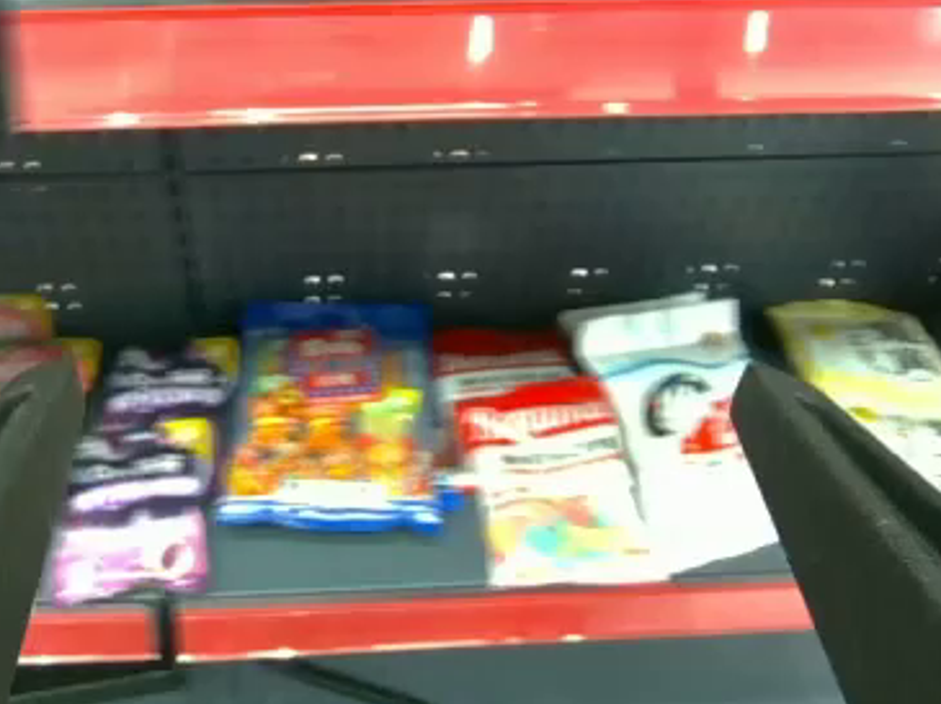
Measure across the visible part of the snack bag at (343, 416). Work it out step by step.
Physical size ≈ 14.6 cm
Endpoints: (238, 416), (421, 416)
Size in the image = 421 - 238 = 183 px
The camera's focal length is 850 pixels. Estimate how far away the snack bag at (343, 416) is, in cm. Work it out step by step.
Distance = focal length * physical size / size in the image = 850 * 14.6 / 183 = 67.8 cm
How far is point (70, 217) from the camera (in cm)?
69.6
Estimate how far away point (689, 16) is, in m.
0.293
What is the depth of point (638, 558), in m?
0.616
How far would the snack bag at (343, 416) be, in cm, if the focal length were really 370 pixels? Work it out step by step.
Distance = focal length * physical size / size in the image = 370 * 14.6 / 183 = 29.5 cm
